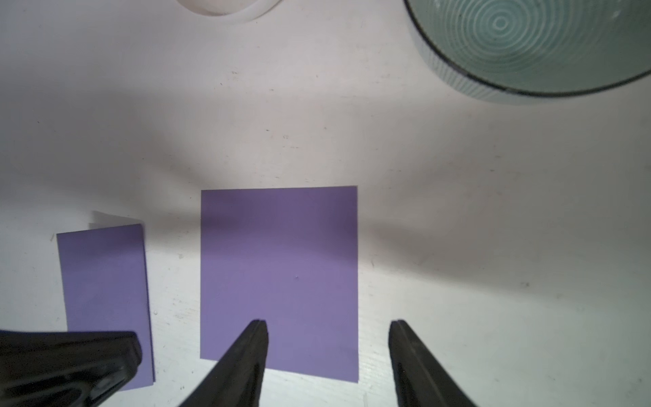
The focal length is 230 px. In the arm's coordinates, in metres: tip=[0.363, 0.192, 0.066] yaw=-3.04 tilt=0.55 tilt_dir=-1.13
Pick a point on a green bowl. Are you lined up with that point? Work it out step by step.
Green bowl: pixel (528, 46)
Spot straight below the gripper: (345, 288)
Gap right in the image ≈ 0.095 m
Gap up in the image ≈ 0.125 m
Image right, in the arm's axes = (cos(yaw), sin(yaw)) = (cos(-3.04), sin(-3.04)) = (-0.995, -0.101)
Image up, in the arm's axes = (-sin(yaw), cos(yaw)) = (0.101, -0.995)
Move = gap right * image right + gap up * image up = 0.095 * (-0.995, -0.101) + 0.125 * (0.101, -0.995) = (-0.082, -0.134) m
New position = tip + move = (0.363, 0.192) + (-0.082, -0.134) = (0.281, 0.058) m
Length of the move = sqrt((-0.082)^2 + (-0.134)^2) = 0.157 m
Lined up (within 0.02 m)? 0.157 >= 0.02, so no
